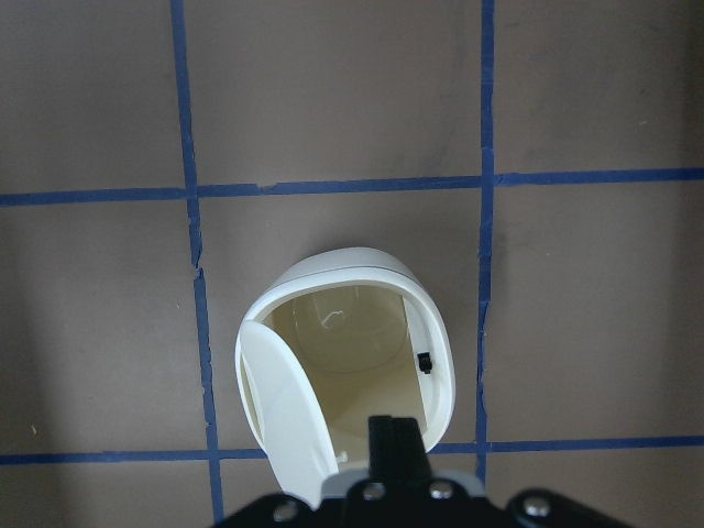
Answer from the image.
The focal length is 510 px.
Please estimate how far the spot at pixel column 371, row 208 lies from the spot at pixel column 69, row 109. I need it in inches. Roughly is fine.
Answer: 10 in
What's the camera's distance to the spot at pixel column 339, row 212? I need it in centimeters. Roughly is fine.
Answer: 42 cm
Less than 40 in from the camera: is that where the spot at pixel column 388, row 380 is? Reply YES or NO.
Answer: YES
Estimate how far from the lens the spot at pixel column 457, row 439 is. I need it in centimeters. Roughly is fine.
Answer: 46 cm
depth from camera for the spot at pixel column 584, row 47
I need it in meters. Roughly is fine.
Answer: 0.40 m
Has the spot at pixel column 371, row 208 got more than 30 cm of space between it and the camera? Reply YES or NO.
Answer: YES
